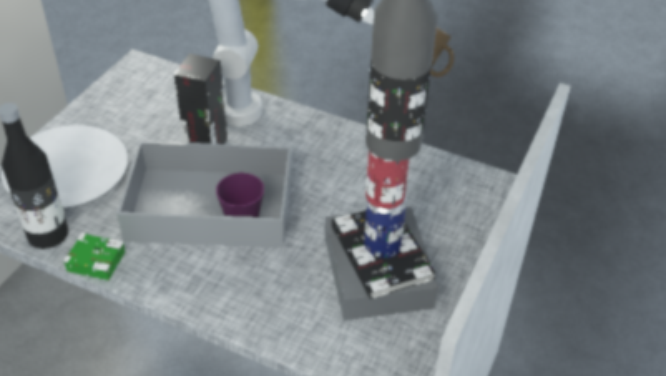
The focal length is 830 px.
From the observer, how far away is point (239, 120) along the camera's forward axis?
179.8 centimetres

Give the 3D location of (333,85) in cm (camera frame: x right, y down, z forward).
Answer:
(0.1, -36.0, 293.4)

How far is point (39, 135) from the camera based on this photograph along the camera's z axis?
175.6 cm

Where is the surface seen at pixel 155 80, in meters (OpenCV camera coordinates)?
(-0.406, -0.245, 1.923)

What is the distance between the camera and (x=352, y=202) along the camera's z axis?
1658 millimetres

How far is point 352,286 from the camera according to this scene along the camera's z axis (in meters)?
1.43

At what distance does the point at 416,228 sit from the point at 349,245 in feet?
0.45

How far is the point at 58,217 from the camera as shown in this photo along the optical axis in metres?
1.53

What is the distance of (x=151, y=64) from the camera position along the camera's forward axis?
6.456ft

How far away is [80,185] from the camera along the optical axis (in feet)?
5.48

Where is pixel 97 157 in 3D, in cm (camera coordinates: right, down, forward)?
(-48.4, -6.3, 172.9)

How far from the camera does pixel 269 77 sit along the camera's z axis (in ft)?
9.71

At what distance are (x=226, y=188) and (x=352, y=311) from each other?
357 millimetres

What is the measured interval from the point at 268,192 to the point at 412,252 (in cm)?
35.5

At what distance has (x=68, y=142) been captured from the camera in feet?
5.76
